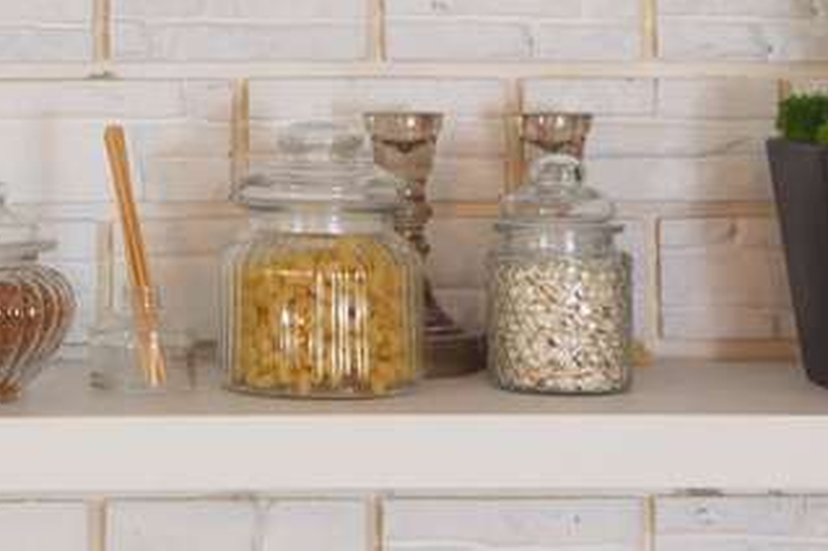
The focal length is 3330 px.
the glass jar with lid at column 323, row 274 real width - 0.14 metres
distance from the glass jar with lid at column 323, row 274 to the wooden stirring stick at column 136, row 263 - 0.15 metres
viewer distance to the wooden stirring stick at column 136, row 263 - 2.37 metres
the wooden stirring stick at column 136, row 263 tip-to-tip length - 0.18 metres
